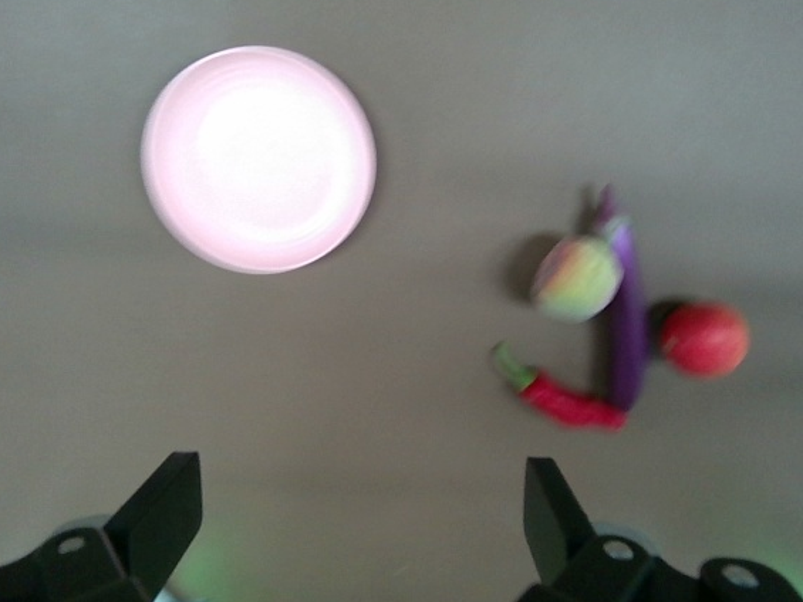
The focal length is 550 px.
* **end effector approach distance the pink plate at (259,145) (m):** 0.355
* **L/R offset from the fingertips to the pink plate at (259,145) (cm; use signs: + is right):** -11.8
